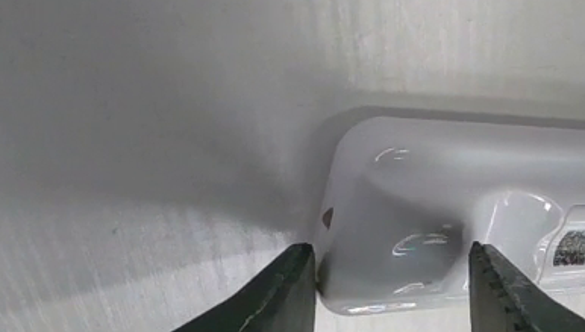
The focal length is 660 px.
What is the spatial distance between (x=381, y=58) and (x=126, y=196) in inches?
2.33

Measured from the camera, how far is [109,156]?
0.134m

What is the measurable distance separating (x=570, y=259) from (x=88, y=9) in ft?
0.388

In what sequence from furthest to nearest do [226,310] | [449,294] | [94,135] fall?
[449,294]
[94,135]
[226,310]

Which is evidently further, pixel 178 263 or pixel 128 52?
pixel 178 263

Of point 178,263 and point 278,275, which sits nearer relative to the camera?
point 278,275

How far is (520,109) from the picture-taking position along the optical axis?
156 millimetres

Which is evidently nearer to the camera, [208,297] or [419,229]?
[419,229]

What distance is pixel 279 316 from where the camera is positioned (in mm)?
103

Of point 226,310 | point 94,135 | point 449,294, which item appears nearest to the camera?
point 226,310

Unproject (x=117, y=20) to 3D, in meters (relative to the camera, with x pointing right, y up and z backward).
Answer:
(-0.030, 0.025, -0.121)

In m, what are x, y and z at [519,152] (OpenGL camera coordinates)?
(0.050, 0.003, -0.140)

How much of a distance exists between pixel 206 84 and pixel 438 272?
2.55 inches

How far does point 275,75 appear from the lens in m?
0.134

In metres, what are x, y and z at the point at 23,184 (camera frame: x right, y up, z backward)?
(-0.049, -0.003, -0.132)

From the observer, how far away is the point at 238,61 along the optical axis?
13.1 centimetres

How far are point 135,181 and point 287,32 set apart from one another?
0.042 meters

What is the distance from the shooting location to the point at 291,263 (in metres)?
0.129

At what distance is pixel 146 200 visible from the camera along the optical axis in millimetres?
141

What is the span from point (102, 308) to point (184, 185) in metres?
0.035

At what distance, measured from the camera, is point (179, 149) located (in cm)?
13.7

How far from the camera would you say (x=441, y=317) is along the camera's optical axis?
188 millimetres

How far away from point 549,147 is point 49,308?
114 mm
